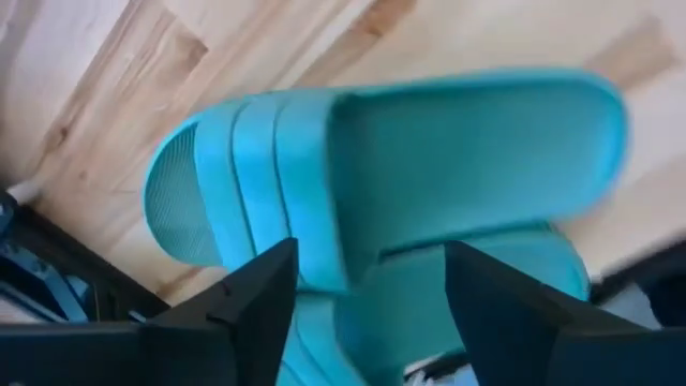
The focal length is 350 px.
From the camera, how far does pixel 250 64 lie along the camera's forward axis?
187 mm

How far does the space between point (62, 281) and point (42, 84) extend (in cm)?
13.3

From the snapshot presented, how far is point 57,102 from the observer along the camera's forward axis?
0.200 m

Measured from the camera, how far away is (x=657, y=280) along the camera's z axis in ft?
0.777

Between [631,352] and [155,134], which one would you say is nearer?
[631,352]

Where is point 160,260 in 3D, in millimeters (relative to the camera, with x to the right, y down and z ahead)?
(-134, 46, 249)

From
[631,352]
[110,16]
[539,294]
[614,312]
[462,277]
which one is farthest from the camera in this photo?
[614,312]

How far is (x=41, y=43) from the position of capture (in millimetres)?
187

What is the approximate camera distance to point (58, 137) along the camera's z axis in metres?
0.210

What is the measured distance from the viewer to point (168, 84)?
0.636ft

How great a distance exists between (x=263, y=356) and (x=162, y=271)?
8.46 inches

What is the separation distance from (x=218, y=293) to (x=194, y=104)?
160 millimetres

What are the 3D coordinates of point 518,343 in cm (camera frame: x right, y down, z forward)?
(3.4, 2.9, 6.8)

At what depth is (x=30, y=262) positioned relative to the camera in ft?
0.763

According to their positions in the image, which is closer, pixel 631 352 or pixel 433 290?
pixel 631 352

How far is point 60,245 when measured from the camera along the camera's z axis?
0.774ft

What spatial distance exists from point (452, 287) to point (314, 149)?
0.069 m
